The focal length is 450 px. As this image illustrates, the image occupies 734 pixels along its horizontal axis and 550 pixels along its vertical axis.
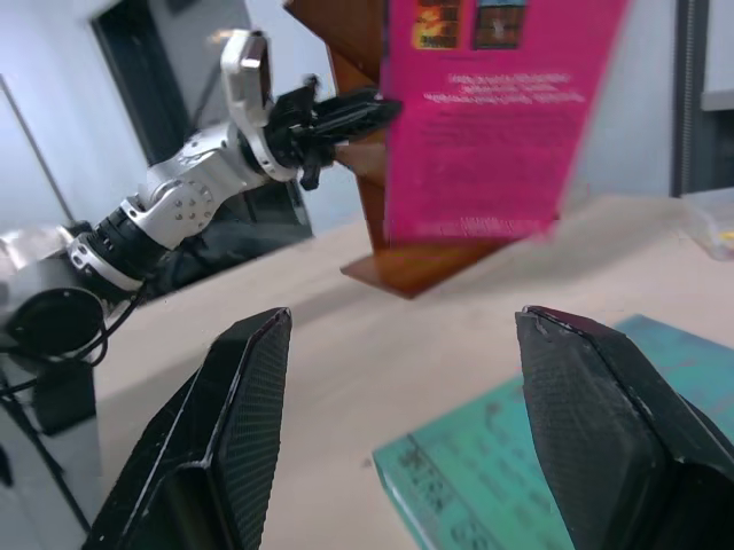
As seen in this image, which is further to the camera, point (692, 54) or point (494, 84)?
point (692, 54)

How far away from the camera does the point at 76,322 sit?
35.5 centimetres

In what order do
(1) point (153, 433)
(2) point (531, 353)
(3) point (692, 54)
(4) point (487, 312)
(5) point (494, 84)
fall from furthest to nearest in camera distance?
1. (3) point (692, 54)
2. (4) point (487, 312)
3. (5) point (494, 84)
4. (2) point (531, 353)
5. (1) point (153, 433)

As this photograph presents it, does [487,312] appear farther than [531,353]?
Yes

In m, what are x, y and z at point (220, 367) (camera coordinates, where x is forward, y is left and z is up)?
(0.073, 0.022, -0.015)

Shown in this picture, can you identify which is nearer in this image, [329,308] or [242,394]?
[242,394]

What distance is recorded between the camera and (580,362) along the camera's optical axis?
7.2 cm

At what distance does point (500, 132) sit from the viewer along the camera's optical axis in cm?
32.2

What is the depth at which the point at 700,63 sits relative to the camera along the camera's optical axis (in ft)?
2.11

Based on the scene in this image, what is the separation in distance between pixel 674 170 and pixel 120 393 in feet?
2.76

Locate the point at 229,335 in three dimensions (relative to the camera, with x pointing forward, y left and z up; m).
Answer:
(0.082, 0.024, -0.011)

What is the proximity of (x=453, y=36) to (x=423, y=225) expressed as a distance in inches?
5.51

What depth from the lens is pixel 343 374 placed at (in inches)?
16.37

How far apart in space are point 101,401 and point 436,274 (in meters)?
0.40

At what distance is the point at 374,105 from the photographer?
1.068 ft

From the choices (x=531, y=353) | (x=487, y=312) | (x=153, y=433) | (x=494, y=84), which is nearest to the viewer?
(x=153, y=433)

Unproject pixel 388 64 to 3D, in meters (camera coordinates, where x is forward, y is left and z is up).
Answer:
(0.309, -0.019, 0.145)

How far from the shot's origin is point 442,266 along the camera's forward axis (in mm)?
559

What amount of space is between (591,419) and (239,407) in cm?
5.3

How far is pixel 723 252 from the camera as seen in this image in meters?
0.43

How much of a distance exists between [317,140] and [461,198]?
12.3 centimetres

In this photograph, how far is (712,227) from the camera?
1.568 feet
